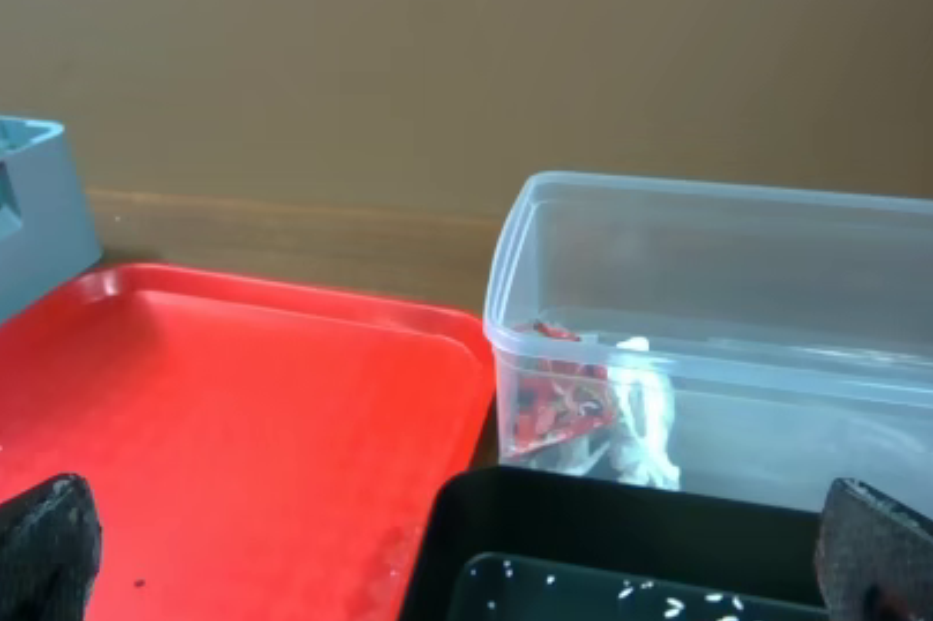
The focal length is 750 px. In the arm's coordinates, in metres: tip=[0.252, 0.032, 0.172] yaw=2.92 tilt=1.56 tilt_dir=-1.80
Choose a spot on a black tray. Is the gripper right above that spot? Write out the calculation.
Black tray: pixel (682, 539)
Spot straight below the gripper: below the image
Error right in the image: about 0.093 m
Error up in the image: about 0.150 m
Image right, in the arm's axes = (cos(yaw), sin(yaw)) = (cos(2.92), sin(2.92)) = (-0.976, 0.220)
Image up, in the arm's axes = (-sin(yaw), cos(yaw)) = (-0.220, -0.976)
Move = error right * image right + error up * image up = 0.093 * (-0.976, 0.220) + 0.150 * (-0.220, -0.976) = (-0.124, -0.126) m
Target = tip + move = (0.252, 0.032) + (-0.124, -0.126) = (0.128, -0.094) m
Distance to move = sqrt((-0.124)^2 + (-0.126)^2) = 0.177 m
Lined up (within 0.02 m)? 0.177 >= 0.02, so no
